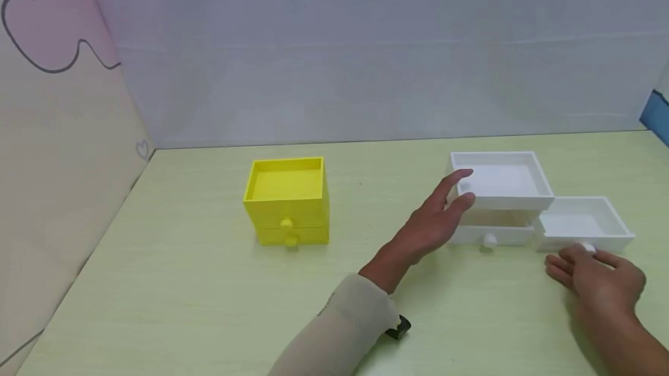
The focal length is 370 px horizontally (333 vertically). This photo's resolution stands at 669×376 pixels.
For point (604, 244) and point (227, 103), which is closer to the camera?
point (604, 244)

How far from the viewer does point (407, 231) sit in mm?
450

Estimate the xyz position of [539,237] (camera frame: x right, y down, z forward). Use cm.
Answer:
(28.4, 7.7, 53.2)

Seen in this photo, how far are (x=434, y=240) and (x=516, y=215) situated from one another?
0.536 feet

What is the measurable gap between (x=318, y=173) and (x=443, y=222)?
190 millimetres

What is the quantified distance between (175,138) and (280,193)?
40.2 cm

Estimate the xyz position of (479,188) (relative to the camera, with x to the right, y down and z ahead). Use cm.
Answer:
(18.6, 0.1, 48.9)

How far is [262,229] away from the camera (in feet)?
1.782

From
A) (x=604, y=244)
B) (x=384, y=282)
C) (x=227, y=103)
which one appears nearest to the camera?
(x=384, y=282)

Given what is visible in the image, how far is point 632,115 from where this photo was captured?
709mm

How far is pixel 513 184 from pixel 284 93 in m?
0.396

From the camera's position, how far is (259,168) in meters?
0.551

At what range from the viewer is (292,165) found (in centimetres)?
55.0

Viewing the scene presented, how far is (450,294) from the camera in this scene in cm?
50.6

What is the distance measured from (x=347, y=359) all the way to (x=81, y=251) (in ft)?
1.541

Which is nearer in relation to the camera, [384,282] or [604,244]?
[384,282]

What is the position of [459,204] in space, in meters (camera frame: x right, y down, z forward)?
(0.155, 0.023, 0.467)

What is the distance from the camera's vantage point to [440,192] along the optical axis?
490mm

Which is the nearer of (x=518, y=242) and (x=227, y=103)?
(x=518, y=242)

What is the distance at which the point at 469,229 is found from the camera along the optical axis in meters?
0.536

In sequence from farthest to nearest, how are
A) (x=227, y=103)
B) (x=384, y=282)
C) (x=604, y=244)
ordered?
(x=227, y=103) → (x=604, y=244) → (x=384, y=282)

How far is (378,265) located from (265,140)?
398 millimetres

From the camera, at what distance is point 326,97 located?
0.643 metres
